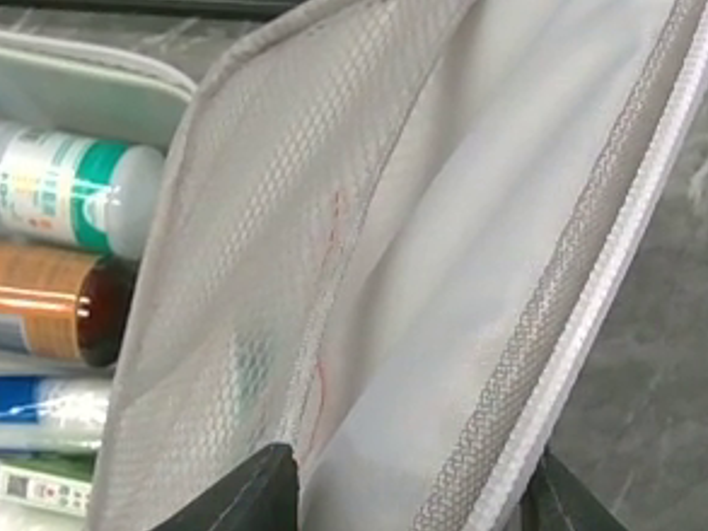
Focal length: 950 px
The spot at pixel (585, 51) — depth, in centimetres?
Roughly 15.6 cm.
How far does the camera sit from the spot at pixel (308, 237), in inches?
Roughly 9.1 in.
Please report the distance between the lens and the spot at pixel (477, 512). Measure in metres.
It's about 0.119 m away.
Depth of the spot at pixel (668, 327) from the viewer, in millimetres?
It's 396 mm away.
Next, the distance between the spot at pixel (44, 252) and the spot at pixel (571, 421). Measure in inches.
They're about 8.8 in apart.
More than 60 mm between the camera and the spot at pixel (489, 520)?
Yes
